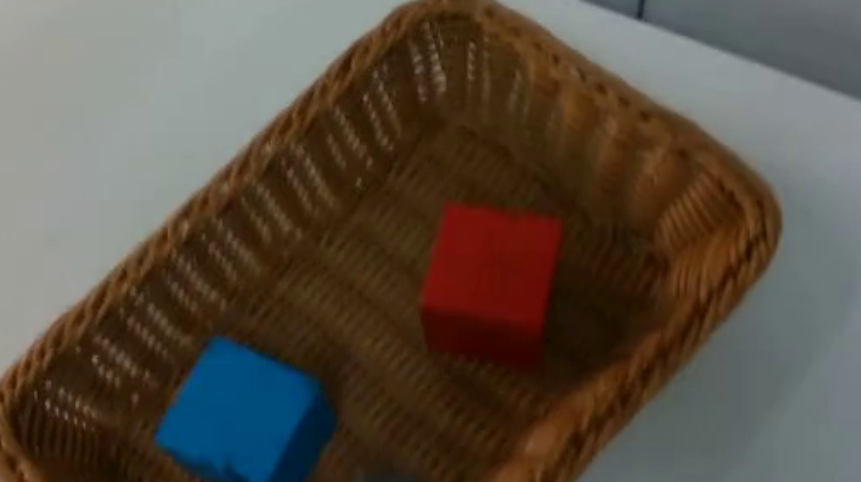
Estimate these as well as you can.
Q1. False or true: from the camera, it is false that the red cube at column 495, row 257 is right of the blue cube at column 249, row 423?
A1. False.

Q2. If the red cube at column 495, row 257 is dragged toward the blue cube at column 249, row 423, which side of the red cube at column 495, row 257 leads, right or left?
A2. Left.

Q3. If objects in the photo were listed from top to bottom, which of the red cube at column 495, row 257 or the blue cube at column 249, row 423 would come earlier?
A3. The red cube.

